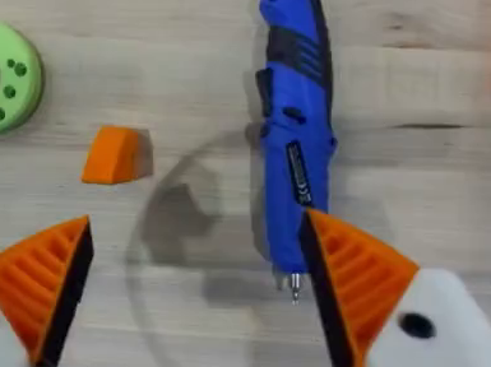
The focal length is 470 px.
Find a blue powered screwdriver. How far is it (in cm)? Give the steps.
Position in the image: (299, 140)
Opposite edges: (263, 147), (335, 143)
Apparent size = sqrt((335 - 263)**2 + (147 - 143)**2) = 72 px
True size ~ 5.2 cm
Depth = focal length * true size / apparent size = 470 * 5.2 / 72 = 33.9 cm
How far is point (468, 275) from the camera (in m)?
0.37
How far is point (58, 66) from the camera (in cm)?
37.3
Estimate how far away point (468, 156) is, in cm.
35.9
